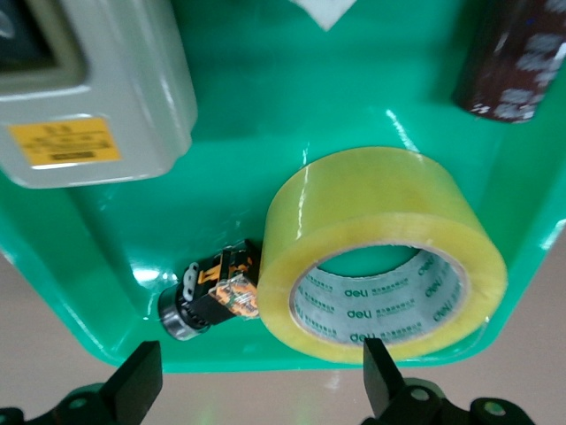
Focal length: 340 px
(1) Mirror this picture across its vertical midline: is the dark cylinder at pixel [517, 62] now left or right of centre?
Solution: left
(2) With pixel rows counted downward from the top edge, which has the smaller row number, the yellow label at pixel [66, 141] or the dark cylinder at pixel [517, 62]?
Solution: the dark cylinder
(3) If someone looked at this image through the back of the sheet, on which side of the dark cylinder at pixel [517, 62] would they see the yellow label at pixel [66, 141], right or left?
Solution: right
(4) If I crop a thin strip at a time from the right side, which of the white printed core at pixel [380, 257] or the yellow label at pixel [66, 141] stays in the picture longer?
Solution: the yellow label
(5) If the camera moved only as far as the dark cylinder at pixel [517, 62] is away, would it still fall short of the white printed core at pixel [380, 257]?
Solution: yes
